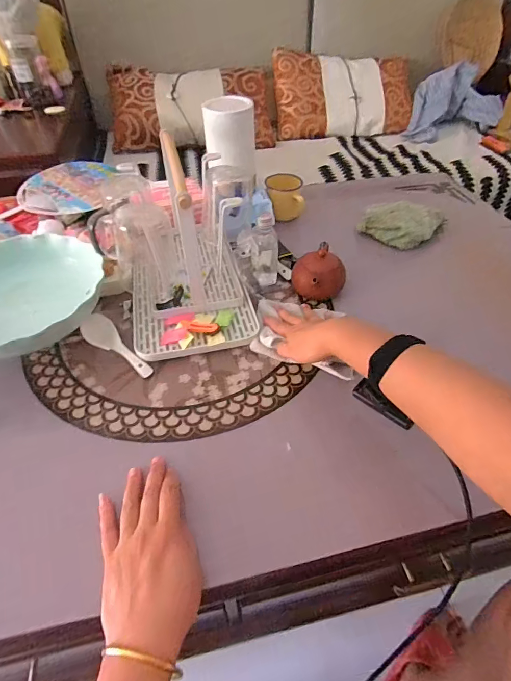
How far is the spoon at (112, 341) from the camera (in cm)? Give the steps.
Edges: (81, 323), (153, 371)
True size across the view ≈ 11.9 cm
Size in pixels = √((153 - 81)² + (371 - 323)²) = 87 px
Focal length ≈ 380 px
Depth = focal length × true size / size in pixels = 380 × 11.9 / 87 = 52.0 cm
